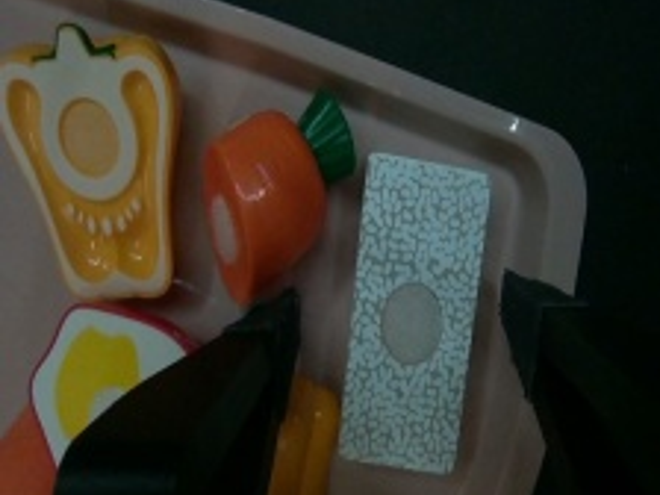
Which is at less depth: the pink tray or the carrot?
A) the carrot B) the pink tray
A
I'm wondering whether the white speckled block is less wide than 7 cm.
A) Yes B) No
A
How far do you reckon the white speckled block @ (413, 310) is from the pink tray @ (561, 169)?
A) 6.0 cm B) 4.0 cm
A
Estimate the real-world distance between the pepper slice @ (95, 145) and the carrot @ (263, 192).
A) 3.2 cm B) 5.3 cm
B
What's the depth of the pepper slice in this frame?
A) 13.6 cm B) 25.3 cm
A
